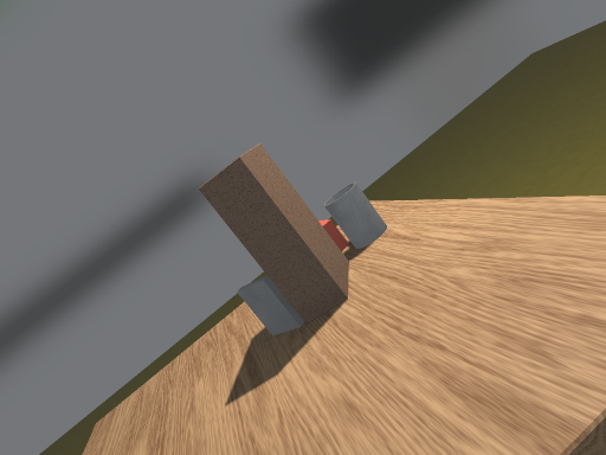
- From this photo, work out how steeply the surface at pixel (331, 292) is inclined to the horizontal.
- 90 deg
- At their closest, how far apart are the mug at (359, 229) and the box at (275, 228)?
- 3.7 centimetres
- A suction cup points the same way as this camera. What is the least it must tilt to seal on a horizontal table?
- 80 deg
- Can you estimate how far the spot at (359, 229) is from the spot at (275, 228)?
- 20.5 centimetres
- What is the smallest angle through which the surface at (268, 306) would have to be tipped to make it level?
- 90 deg
